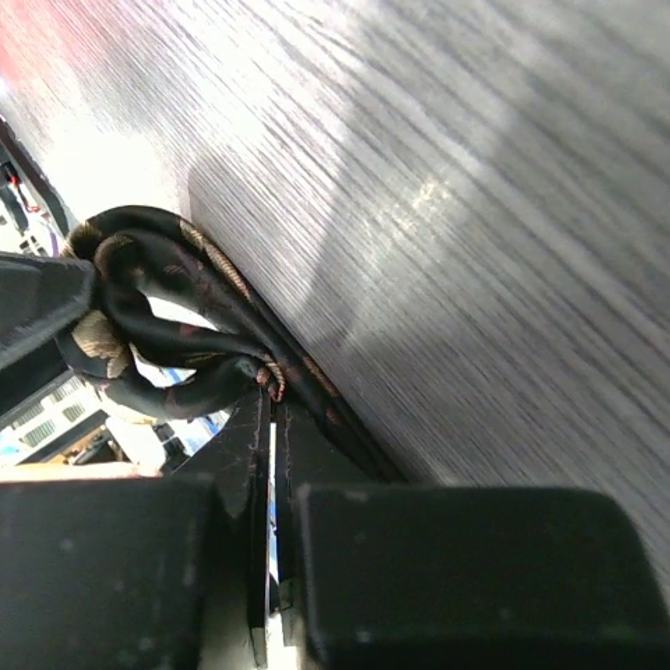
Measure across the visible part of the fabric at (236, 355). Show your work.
True span ≈ 4.0 cm
Opposite edges: (161, 419), (278, 320)
Apparent span = √((278 − 161)² + (419 − 320)²) = 153 px
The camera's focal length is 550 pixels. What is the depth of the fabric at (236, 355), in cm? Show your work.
Depth = focal length × true span ÷ apparent span = 550 × 4.0 ÷ 153 = 14.4 cm
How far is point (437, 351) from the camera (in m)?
0.083
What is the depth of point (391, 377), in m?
0.102
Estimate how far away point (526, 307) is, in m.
0.062
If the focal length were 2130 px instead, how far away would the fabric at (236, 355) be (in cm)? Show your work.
Depth = focal length × true span ÷ apparent span = 2130 × 4.0 ÷ 153 = 55.7 cm
